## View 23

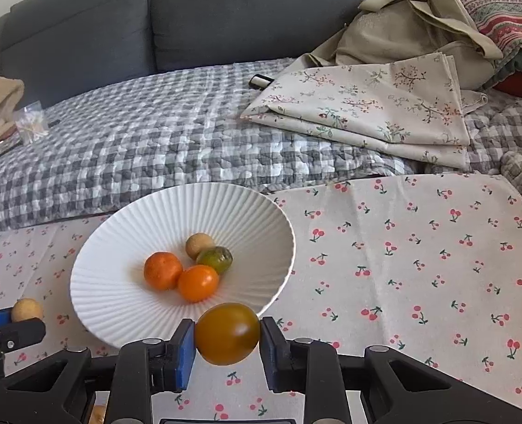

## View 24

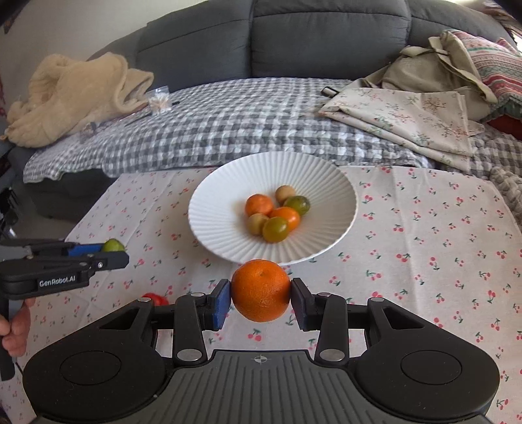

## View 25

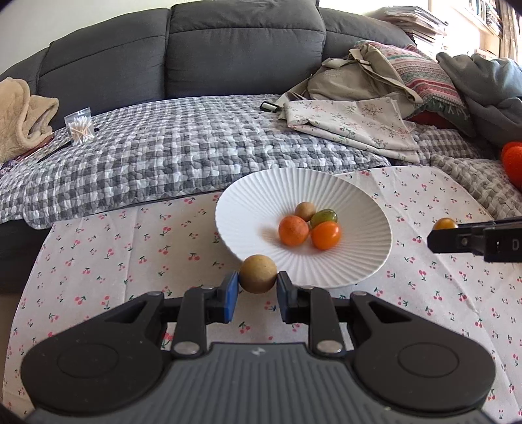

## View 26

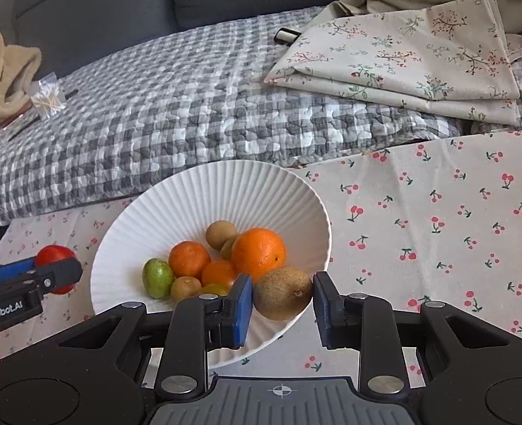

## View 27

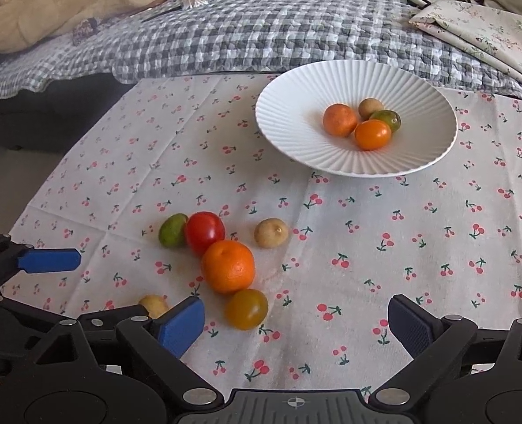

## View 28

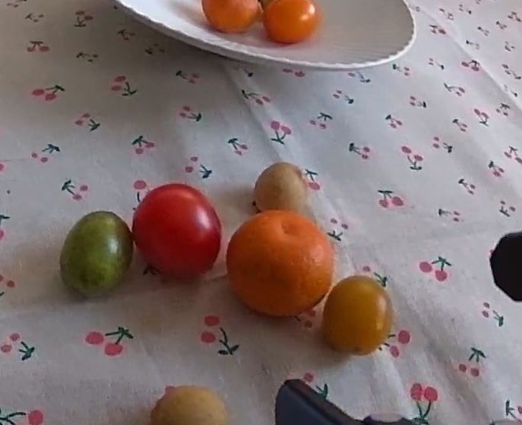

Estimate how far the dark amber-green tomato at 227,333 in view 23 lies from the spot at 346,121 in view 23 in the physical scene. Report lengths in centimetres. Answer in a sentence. distance from the spot at 346,121 in view 23 to the dark amber-green tomato at 227,333 in view 23 is roughly 36 centimeters
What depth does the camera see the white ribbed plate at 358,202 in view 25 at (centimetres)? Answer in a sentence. The z-distance from the camera to the white ribbed plate at 358,202 in view 25 is 32 centimeters.
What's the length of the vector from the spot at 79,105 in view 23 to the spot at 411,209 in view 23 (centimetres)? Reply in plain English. Straight-line distance, the spot at 79,105 in view 23 to the spot at 411,209 in view 23: 80 centimeters.
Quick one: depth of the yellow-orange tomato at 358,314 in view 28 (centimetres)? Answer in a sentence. Relative to the camera, the yellow-orange tomato at 358,314 in view 28 sits at a depth of 22 centimeters.
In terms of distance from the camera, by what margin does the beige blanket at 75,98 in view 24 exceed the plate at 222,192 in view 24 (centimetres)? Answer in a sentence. Relative to the camera, the beige blanket at 75,98 in view 24 is deeper than the plate at 222,192 in view 24 by 44 centimeters.
